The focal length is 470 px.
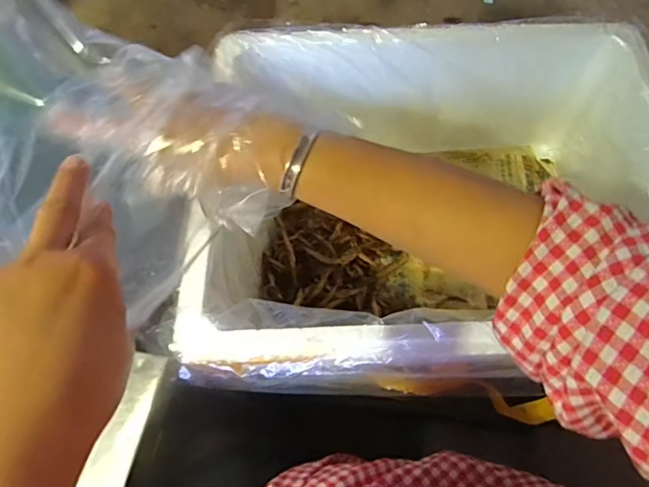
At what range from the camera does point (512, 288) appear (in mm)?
262

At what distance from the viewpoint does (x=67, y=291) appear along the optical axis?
22.0 centimetres

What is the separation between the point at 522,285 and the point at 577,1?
4.817 feet

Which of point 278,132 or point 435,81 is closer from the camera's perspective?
point 278,132

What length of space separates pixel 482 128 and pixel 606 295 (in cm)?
68.2

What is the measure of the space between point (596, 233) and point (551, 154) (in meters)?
0.652

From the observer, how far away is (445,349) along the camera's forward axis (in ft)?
1.557

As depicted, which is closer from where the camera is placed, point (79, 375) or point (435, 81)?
point (79, 375)

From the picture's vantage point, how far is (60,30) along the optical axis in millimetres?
402

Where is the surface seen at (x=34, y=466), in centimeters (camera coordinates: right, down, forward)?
(-10.2, 7.9, 18.9)

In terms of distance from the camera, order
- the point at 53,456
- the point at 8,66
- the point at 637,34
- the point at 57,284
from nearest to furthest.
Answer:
the point at 53,456
the point at 57,284
the point at 8,66
the point at 637,34

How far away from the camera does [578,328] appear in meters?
0.236

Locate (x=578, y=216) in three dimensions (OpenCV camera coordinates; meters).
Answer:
(0.144, -0.015, 0.248)

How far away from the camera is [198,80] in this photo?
0.324 m

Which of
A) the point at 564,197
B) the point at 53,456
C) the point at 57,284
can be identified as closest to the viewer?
the point at 53,456

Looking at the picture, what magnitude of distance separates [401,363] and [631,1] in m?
1.443

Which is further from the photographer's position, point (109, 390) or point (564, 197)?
point (564, 197)

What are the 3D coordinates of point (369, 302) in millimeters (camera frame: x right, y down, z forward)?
(77, 95, 768)

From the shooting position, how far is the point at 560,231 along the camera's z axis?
0.249 m

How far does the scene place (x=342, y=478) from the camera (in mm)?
486

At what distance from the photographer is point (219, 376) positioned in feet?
1.706

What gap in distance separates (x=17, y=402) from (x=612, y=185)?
2.238 feet

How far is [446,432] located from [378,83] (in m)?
0.678
